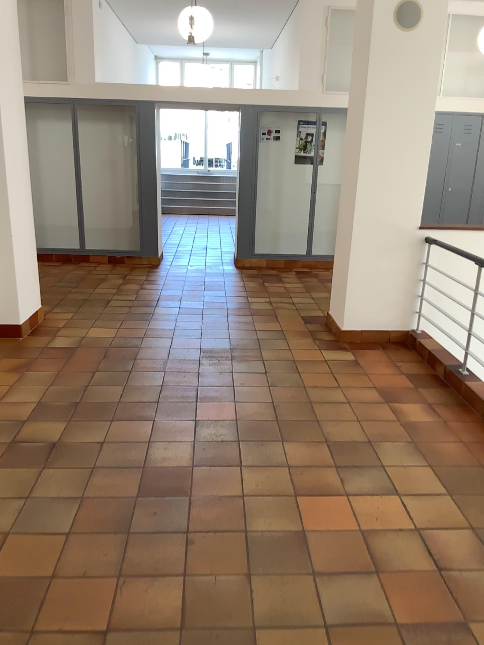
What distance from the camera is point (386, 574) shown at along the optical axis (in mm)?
2121

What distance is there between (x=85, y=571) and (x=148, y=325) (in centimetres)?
302

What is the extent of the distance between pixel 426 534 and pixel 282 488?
2.24ft

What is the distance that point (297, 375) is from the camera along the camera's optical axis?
402 centimetres

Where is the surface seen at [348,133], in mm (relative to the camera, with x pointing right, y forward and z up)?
(858, 4305, 1461)

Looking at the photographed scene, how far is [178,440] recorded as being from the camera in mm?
3057

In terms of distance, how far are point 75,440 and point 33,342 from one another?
1.68 metres

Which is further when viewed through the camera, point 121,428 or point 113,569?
point 121,428

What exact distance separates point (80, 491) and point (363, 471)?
4.68 ft

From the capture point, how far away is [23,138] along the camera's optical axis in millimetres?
4422

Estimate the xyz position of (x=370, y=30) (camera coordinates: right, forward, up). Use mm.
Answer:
(971, 4020, 2139)

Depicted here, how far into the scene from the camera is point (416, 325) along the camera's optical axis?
15.5 feet

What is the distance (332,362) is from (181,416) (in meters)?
1.45

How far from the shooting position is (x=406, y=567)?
85.3 inches

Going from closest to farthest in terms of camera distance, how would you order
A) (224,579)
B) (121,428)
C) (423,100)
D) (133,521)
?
(224,579)
(133,521)
(121,428)
(423,100)

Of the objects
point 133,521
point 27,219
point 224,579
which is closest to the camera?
point 224,579

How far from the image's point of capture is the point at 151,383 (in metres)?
3.79

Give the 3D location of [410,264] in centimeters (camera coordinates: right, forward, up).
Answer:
(146, 461, 44)

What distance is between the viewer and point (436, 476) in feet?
9.10

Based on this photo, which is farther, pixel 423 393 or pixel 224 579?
pixel 423 393

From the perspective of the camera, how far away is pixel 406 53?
4.08 meters

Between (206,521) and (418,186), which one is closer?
(206,521)

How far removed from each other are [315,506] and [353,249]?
2.54 meters
